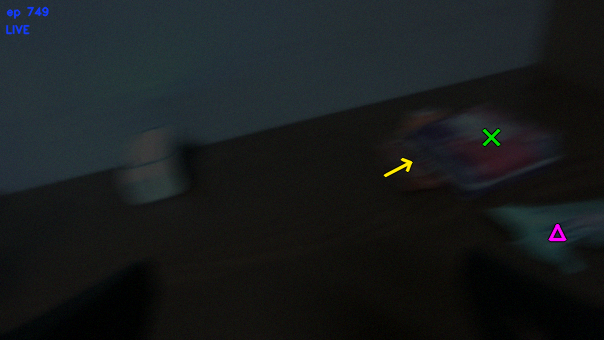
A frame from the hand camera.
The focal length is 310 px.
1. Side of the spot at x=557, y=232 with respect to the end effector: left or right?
Going by the photo, right.
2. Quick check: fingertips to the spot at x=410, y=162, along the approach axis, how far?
Around 0.32m to go.
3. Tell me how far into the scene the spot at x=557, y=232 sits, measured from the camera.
The depth is 0.29m.
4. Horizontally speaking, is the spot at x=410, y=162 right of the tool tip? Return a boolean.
True
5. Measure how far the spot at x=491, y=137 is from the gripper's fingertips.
0.38m from the fingertips.
